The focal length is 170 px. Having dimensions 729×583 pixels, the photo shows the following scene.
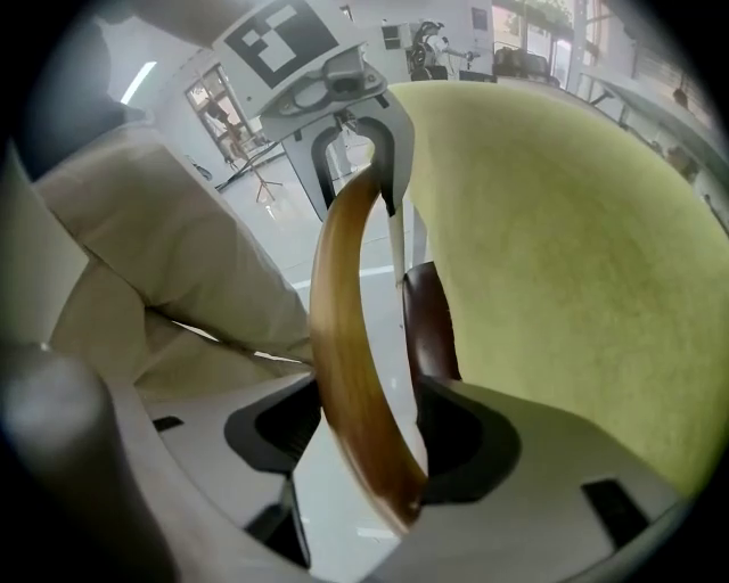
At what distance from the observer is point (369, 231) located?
3.803 ft

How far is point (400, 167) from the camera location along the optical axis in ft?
0.421

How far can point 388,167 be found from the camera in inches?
5.09

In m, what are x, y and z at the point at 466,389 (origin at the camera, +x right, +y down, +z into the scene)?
(0.046, 0.046, 0.067)

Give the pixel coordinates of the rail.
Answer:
[341,319]

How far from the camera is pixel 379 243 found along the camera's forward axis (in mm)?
1094

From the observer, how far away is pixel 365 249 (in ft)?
3.577

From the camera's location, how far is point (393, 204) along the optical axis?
0.149 m

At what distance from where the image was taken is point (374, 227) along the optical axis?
46.17 inches

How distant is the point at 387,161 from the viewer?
4.94 inches

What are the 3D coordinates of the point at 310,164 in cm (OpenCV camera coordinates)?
(-4.8, -10.6, 12.0)
